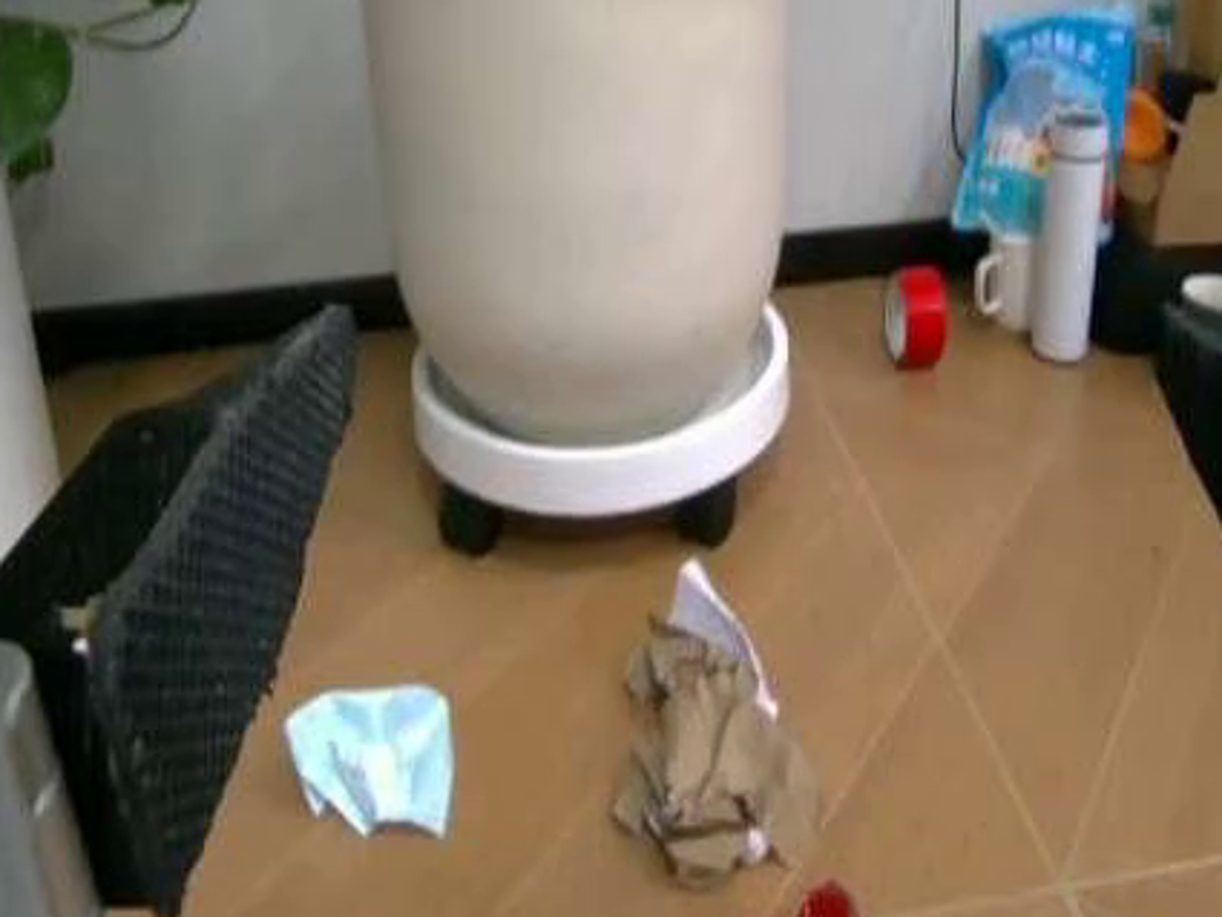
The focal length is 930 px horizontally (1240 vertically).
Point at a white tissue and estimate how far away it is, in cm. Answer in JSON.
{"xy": [372, 748], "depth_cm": 67.5}
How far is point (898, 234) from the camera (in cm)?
138.9
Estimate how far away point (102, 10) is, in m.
1.193
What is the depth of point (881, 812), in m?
0.658
